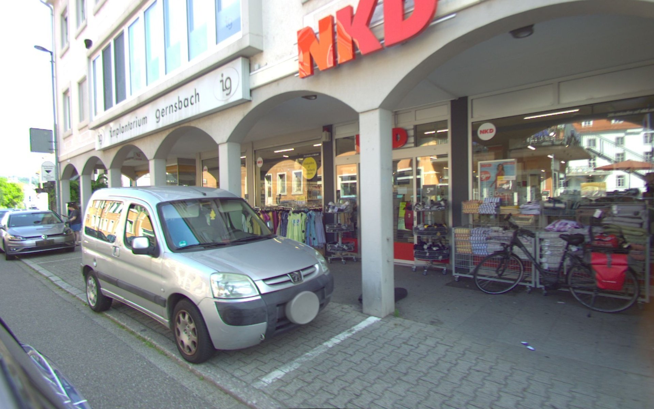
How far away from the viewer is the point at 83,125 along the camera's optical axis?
1217 cm

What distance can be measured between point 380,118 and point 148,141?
6796 millimetres

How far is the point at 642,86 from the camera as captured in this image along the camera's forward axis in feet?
15.6

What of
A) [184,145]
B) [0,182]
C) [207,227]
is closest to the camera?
[207,227]

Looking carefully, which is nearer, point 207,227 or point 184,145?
point 207,227

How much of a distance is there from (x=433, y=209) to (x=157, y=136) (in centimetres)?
652

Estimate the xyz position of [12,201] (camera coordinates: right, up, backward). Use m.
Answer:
(-71.94, 0.44, -78.97)

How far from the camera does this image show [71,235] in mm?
11190

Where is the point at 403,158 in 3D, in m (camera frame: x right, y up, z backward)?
(1.75, 0.94, -7.29)

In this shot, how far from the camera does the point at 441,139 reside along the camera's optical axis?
7.36m

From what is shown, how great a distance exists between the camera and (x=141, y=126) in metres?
8.26

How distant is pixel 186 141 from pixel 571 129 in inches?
412

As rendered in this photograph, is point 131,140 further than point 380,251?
Yes

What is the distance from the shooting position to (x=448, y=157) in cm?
670

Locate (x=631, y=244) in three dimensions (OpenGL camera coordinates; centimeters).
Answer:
(338, -44, -372)

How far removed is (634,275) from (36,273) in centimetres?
1124

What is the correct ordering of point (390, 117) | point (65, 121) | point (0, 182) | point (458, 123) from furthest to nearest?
point (0, 182) > point (65, 121) > point (458, 123) > point (390, 117)

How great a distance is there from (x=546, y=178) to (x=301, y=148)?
6668mm

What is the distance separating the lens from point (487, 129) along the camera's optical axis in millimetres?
6073

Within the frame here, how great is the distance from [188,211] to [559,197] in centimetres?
525

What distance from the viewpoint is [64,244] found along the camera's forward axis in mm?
10897

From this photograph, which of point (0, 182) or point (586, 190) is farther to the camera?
point (0, 182)

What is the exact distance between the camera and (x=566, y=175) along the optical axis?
17.7 feet
